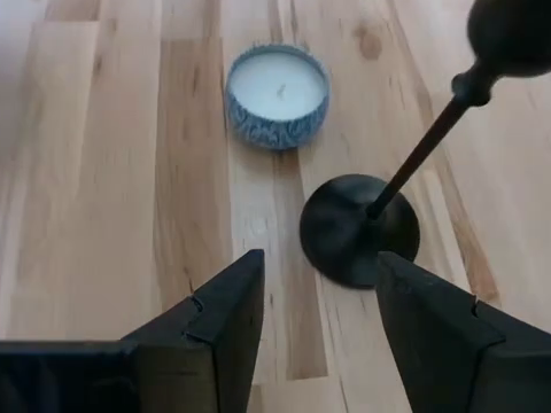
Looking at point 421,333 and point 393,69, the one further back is point 393,69.
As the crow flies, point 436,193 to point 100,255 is 8.0 in.
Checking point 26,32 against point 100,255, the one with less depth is point 100,255.
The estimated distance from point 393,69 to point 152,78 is 6.8 in.
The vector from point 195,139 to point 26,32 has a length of 5.9 in.
